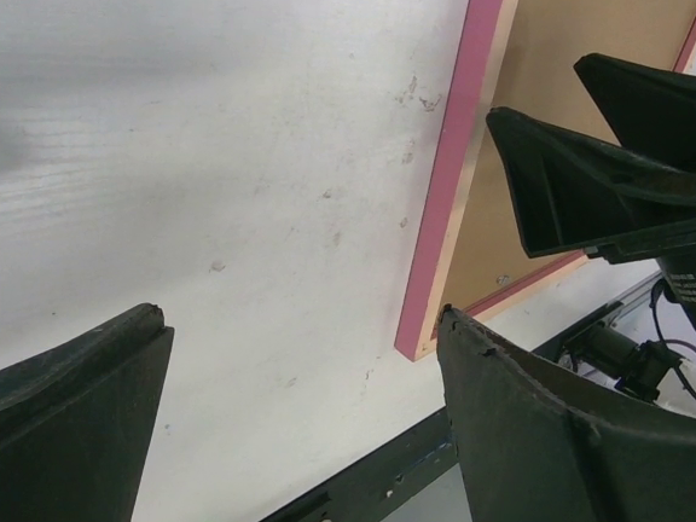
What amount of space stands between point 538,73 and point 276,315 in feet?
0.777

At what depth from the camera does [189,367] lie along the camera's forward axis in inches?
10.71

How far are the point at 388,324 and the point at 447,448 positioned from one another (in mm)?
285

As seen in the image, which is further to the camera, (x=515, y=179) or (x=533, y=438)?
(x=515, y=179)

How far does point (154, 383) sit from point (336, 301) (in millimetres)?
204

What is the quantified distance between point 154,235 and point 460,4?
20.1 centimetres

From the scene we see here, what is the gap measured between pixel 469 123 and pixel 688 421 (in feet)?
0.851

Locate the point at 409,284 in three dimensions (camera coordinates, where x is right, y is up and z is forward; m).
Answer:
(0.043, -0.017, 0.381)

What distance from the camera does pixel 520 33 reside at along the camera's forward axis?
319mm

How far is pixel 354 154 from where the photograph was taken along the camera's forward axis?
11.07 inches

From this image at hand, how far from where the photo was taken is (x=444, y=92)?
308 millimetres

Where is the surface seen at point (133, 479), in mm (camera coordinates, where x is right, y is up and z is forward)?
(-50, -51, 120)

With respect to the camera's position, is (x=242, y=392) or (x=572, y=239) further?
(x=242, y=392)

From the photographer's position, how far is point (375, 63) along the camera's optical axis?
26.0 cm

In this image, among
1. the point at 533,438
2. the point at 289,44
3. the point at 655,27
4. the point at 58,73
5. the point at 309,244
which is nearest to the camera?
the point at 533,438

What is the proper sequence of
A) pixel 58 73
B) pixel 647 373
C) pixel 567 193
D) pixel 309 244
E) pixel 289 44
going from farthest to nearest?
pixel 647 373
pixel 309 244
pixel 567 193
pixel 289 44
pixel 58 73

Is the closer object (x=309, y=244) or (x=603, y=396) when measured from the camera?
(x=603, y=396)

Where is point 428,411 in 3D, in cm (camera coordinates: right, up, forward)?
(7.9, -14.9, 52.4)

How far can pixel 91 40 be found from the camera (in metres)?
0.168

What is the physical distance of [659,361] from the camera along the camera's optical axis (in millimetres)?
695

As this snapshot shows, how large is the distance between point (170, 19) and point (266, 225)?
0.351 feet

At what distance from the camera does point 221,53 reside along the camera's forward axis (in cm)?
20.2

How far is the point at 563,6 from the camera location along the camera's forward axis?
0.341 metres
